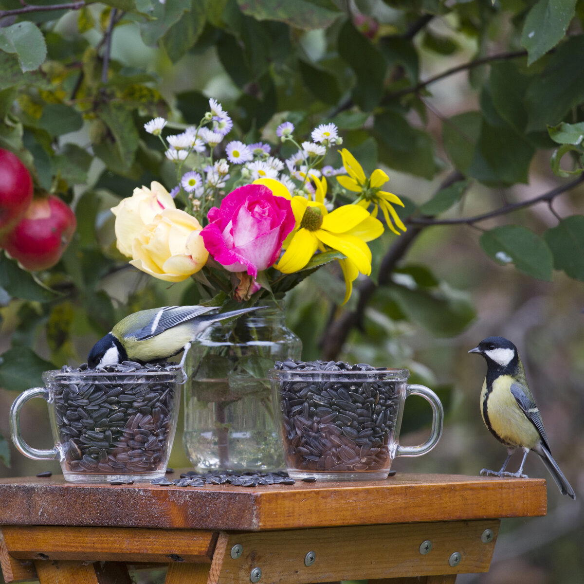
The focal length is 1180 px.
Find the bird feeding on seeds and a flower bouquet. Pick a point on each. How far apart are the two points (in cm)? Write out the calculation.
Bird feeding on seeds: at (155, 333), depth ≈ 89.7 cm
Flower bouquet: at (248, 259), depth ≈ 86.4 cm
Offset in the image plane ≈ 9.1 cm
Depth offset = 89.7 − 86.4 = 3.3 cm
Distance = √(offset in the image plane² + depth offset²) = √(9.1² + 3.3²) = 9.7 cm
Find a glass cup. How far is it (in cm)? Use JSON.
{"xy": [106, 423], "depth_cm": 83.7}
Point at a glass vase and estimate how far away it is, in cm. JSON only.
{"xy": [236, 392], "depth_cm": 92.7}
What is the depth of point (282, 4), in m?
1.046
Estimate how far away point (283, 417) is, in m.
0.855
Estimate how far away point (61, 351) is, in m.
1.250
